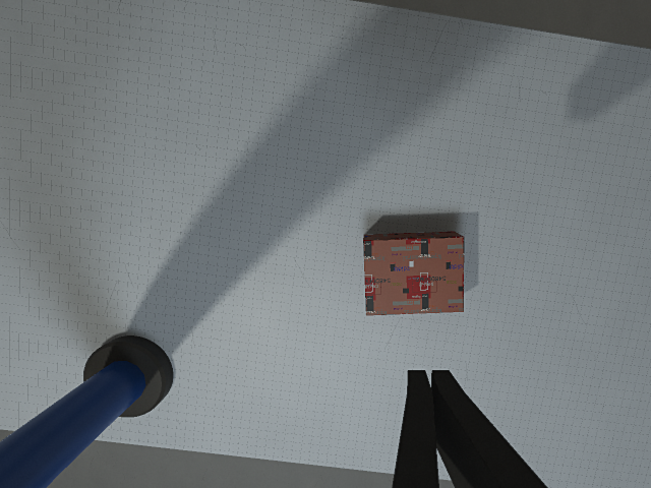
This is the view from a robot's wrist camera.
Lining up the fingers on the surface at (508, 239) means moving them 5.2 inches right and 1.3 inches up.
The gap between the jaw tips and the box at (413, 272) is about 9.2 inches.
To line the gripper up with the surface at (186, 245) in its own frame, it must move 1.1 inches up.
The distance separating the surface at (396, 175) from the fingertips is 11.6 inches.
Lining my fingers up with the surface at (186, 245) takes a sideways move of 8.8 inches left.
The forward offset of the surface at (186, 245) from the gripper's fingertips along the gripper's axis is 10.9 inches.
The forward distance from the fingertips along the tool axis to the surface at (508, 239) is 10.9 inches.
